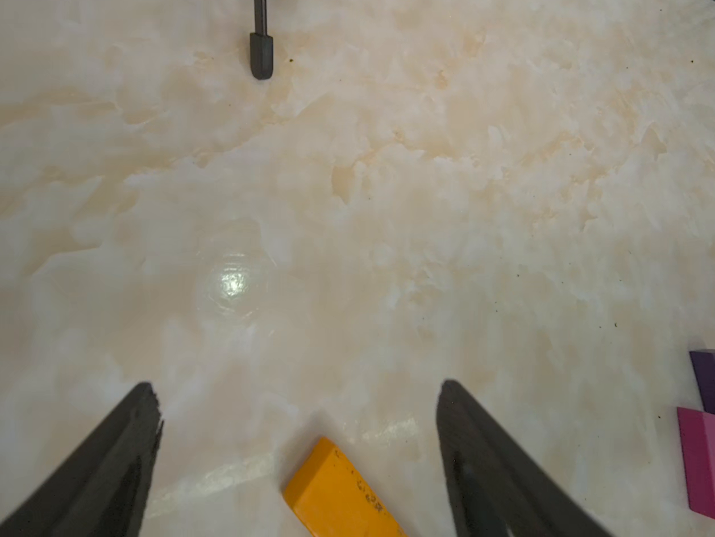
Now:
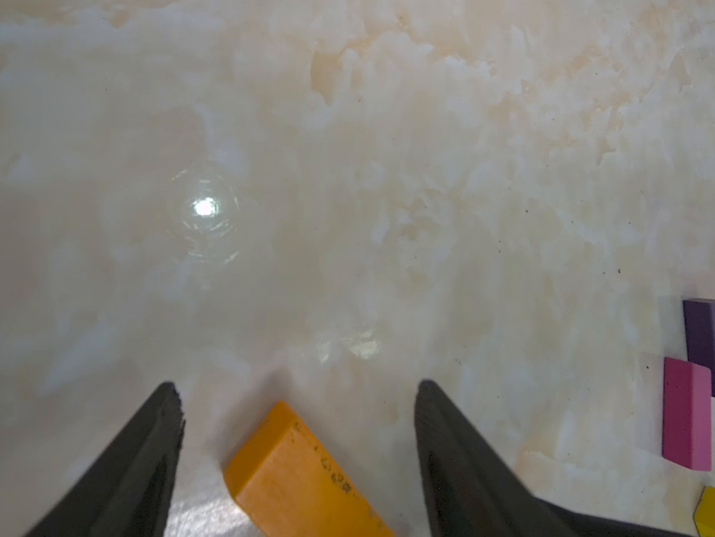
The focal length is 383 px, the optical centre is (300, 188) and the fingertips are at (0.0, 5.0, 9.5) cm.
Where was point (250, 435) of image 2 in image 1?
[302, 462]
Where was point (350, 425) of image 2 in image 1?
[380, 460]
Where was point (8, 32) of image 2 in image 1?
[138, 179]
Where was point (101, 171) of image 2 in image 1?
[194, 266]
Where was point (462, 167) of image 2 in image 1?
[457, 243]
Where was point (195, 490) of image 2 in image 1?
[260, 507]
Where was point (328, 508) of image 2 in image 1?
[365, 523]
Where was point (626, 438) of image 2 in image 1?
[646, 487]
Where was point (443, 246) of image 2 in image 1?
[446, 308]
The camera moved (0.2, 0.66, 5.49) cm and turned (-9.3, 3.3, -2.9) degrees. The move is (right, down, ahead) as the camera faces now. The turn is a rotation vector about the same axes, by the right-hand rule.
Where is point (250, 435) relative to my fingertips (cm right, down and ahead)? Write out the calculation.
Same point in image 1: (302, 462)
Lens distortion: small, but non-square pixels can throw off triangulation
Depth ≈ 12.8 cm
Right of the camera ≈ -1.7 cm
Down from the camera ≈ 7.7 cm
From the fingertips = (right, down, depth) - fingertips = (-1.7, 7.7, 12.8) - (0.0, 5.0, 9.5) = (-1.7, 2.7, 3.3) cm
Would closing now pinch that exact spot? no
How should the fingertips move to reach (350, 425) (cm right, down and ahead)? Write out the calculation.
Same point in image 1: (380, 460)
Lens distortion: small, but non-square pixels can throw off triangulation
Depth ≈ 14.6 cm
Right of the camera ≈ 1.9 cm
Down from the camera ≈ 8.5 cm
From the fingertips = (right, down, depth) - fingertips = (1.9, 8.5, 14.6) - (0.0, 5.0, 9.5) = (1.9, 3.5, 5.1) cm
Would closing now pinch that exact spot? no
